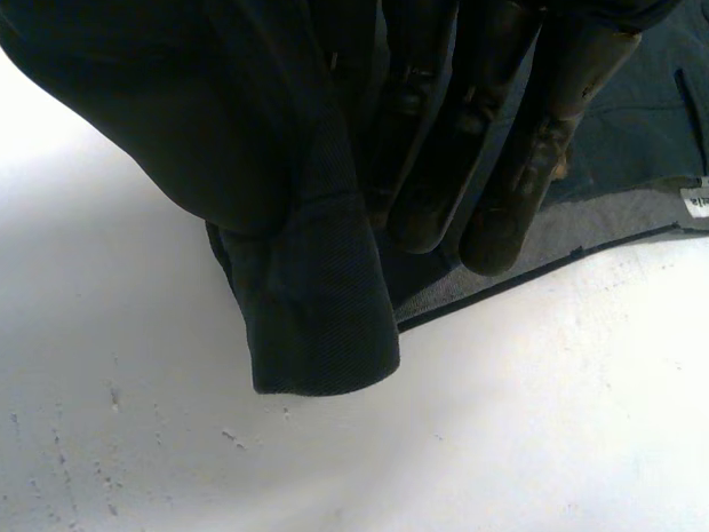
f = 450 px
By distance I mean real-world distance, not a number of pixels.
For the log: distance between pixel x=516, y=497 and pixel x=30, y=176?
About 0.183 m.
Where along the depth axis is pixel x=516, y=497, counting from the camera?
About 0.157 m.
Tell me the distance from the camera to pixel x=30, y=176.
About 0.122 m.
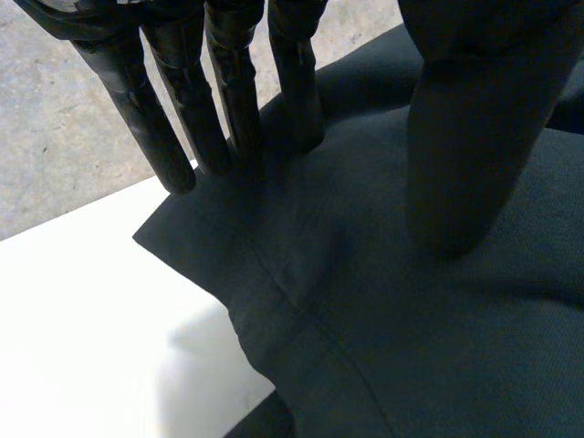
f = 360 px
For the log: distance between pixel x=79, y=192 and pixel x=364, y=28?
About 0.652 m.
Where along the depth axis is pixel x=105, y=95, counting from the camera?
About 0.553 m.
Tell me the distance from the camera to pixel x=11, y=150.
About 0.510 m.
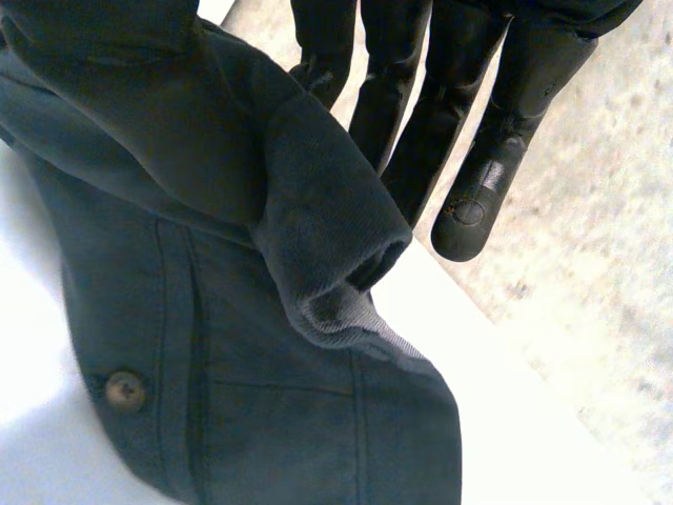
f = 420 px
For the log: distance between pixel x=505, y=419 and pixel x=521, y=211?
About 0.309 m.
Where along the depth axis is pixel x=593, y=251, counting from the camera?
About 0.586 m.
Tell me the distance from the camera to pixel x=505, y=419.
About 0.469 m.
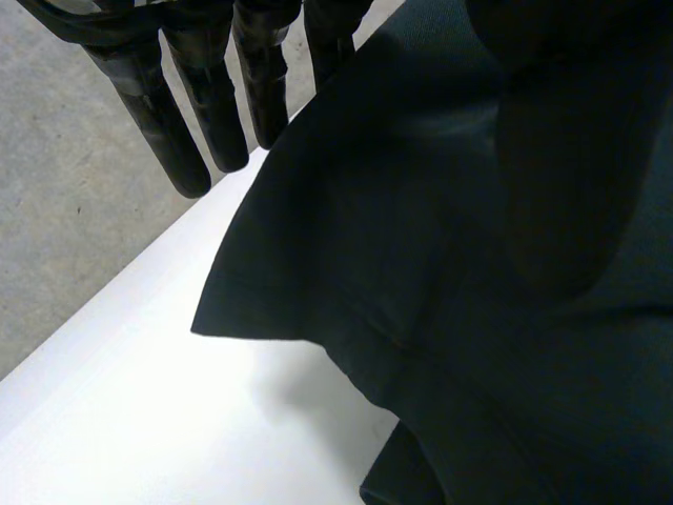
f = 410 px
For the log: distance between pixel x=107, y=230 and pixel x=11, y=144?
About 0.150 m.
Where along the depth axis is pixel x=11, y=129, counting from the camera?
About 0.499 m.
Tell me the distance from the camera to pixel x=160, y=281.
About 0.515 m.
